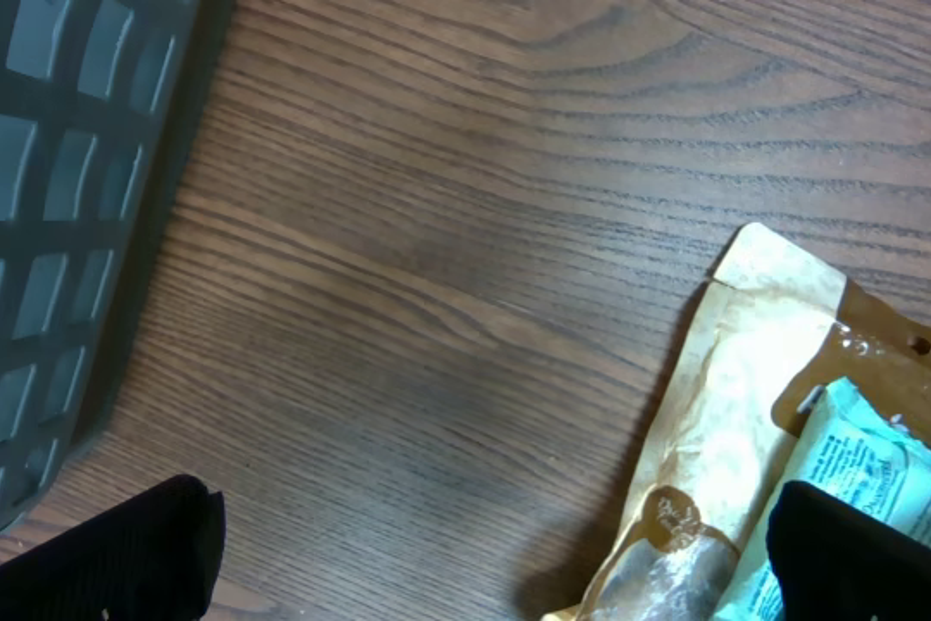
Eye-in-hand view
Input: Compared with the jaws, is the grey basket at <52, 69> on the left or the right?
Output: Left
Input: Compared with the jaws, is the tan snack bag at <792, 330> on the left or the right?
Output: Right
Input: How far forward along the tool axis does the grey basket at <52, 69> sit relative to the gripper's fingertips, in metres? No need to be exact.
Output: About 0.08 metres
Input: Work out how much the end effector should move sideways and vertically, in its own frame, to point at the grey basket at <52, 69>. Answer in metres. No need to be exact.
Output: 0.11 metres left, 0.07 metres up
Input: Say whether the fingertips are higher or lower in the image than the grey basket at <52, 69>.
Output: Lower
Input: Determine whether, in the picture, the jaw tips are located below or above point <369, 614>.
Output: Above
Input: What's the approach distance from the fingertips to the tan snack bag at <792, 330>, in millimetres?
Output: About 110 millimetres
